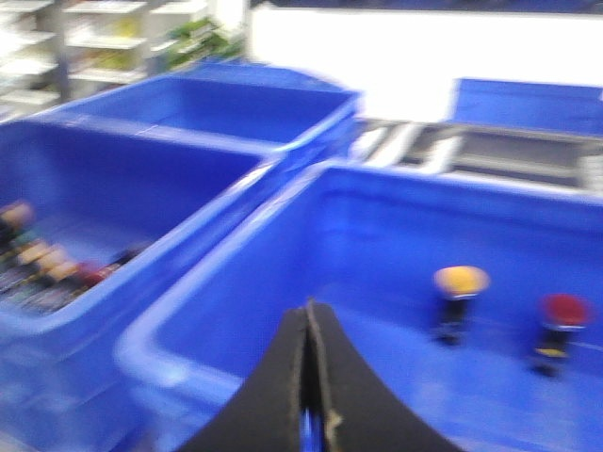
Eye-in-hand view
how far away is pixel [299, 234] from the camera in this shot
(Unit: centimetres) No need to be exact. 48 cm.
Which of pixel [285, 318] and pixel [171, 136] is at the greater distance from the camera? Pixel [171, 136].
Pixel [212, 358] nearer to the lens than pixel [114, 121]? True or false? True.
